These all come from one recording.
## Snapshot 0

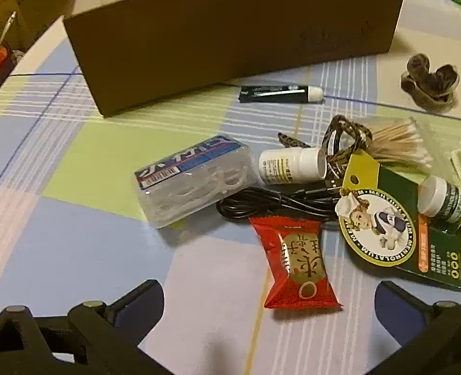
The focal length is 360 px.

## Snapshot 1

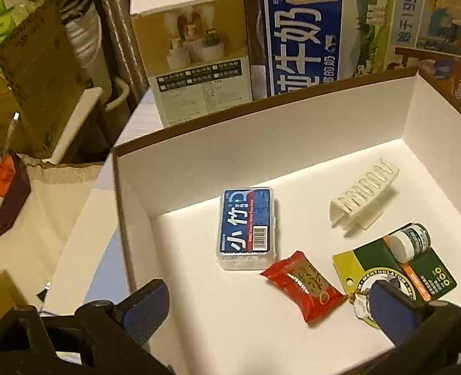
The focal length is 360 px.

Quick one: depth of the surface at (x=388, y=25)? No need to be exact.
Around 35 cm.
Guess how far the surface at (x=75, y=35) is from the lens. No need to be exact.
Around 115 cm.
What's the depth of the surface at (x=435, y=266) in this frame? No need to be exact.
Around 31 cm.
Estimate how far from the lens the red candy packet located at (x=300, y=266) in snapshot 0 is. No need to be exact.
Around 22 cm.
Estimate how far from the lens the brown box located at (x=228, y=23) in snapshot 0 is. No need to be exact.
Around 30 cm.
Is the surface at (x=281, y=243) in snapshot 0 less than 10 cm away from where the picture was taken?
No.
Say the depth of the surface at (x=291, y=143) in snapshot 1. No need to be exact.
Around 38 cm.
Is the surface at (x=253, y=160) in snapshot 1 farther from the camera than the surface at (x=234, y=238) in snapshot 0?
Yes.
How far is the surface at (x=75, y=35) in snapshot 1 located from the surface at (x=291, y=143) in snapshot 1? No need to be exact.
Around 113 cm.
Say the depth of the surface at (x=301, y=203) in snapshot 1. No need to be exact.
Around 40 cm.
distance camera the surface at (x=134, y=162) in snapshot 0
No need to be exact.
Around 31 cm.
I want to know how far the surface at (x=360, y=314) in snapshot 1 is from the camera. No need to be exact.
Around 30 cm.
